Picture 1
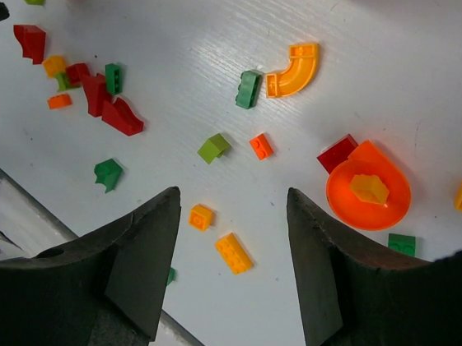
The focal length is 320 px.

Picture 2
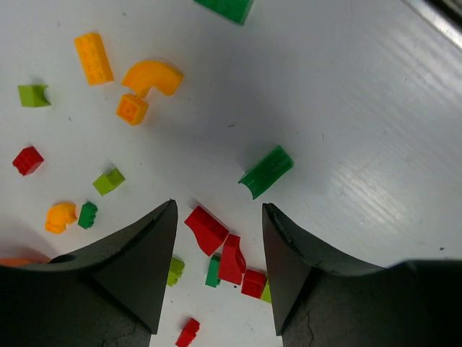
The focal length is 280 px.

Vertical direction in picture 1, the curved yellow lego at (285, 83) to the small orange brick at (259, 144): down.
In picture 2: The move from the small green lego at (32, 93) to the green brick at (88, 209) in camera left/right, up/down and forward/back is 0.025 m to the right, 0.093 m down and 0.036 m forward.
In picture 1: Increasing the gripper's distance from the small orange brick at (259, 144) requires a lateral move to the left.
